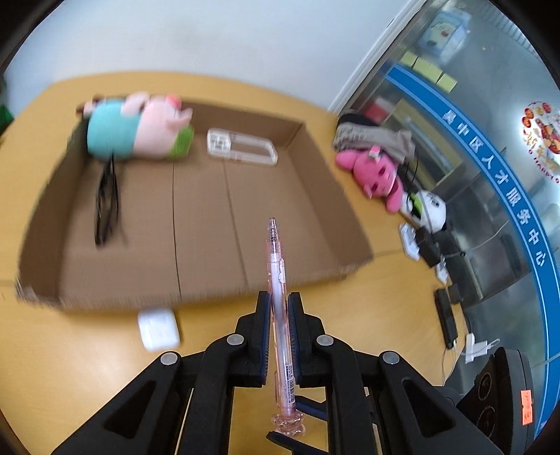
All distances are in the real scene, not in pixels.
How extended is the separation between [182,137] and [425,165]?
86.1cm

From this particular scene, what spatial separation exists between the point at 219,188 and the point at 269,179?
10.9 centimetres

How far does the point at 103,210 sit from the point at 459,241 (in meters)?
0.987

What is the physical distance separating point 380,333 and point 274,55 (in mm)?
963

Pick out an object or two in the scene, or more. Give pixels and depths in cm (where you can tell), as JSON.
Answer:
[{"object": "clear phone case", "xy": [241, 151]}, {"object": "pink plush", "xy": [378, 175], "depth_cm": 50.3}, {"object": "white earbud case", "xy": [157, 329], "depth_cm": 18.4}, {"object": "cardboard box", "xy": [209, 217], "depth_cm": 29.9}, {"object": "wooden tabletop", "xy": [62, 350]}, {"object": "clear pink pen", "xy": [276, 266]}]

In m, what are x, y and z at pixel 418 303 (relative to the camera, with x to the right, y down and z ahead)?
(0.344, 0.153, 0.425)

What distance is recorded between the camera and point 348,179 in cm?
56.8

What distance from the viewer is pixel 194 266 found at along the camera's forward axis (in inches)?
9.96

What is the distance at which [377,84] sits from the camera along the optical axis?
0.770 meters

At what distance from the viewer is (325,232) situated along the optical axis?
383 millimetres

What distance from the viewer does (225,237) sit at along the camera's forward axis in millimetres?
295

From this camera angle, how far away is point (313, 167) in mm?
406

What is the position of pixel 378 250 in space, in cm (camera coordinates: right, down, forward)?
(23.1, 2.1, 45.2)

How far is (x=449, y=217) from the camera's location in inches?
24.34

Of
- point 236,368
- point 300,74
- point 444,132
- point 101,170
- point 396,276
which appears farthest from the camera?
point 300,74

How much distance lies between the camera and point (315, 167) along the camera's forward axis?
401 millimetres

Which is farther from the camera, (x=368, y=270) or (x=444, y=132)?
(x=444, y=132)

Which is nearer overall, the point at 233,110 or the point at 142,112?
the point at 142,112
